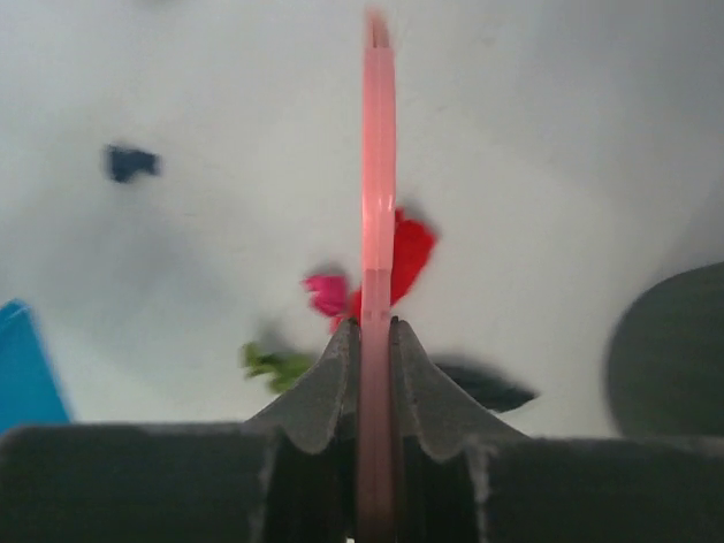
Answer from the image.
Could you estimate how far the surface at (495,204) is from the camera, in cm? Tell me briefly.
Its depth is about 41.9 cm.
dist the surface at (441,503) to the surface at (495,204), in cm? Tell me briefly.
40.1 cm or so.
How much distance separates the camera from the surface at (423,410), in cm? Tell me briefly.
Close to 8.1 cm.
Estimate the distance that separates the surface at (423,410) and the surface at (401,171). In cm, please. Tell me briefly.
I get 36.8 cm.
